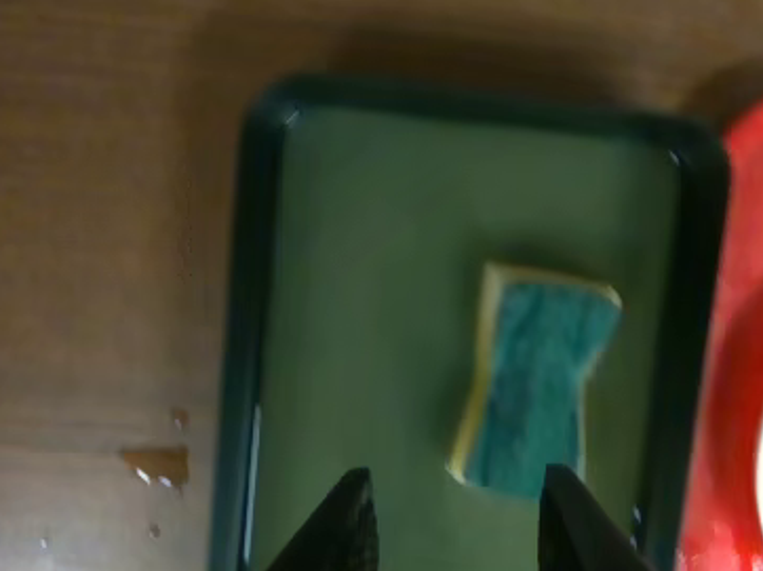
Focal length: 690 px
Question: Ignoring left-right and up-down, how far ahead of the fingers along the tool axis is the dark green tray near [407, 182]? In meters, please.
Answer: 0.208 meters

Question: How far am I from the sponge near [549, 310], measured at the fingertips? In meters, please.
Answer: 0.183 meters

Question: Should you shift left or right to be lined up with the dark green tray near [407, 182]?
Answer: left

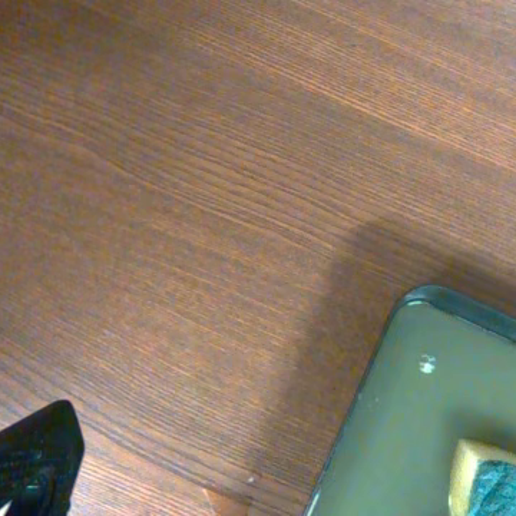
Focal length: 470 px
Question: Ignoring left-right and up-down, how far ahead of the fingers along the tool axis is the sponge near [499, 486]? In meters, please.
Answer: 0.106 meters

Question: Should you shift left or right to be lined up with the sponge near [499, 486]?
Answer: right

